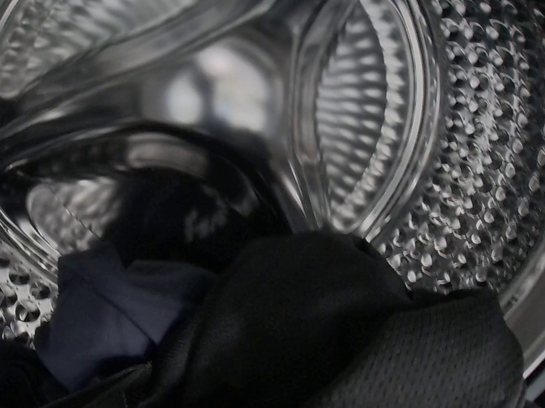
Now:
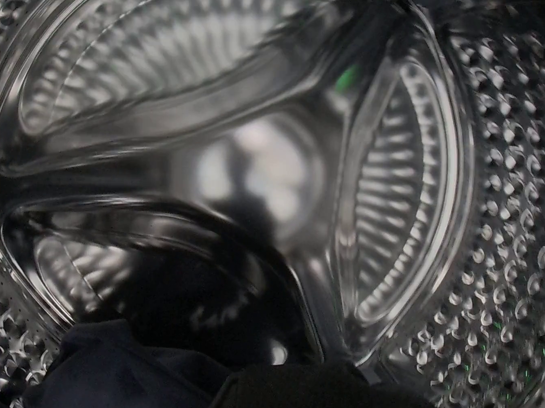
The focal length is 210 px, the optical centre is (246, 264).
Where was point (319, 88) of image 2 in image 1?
[277, 15]
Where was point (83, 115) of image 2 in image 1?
[52, 71]
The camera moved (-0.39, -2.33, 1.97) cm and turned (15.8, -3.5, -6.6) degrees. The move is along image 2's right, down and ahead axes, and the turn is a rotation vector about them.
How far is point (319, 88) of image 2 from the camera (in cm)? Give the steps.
Match in image 1: (277, 15)
Lens distortion: too large to triangulate
Depth ≈ 10.4 cm
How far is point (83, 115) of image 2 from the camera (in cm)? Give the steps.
Match in image 1: (52, 71)
Lens distortion: too large to triangulate
Depth ≈ 10.2 cm
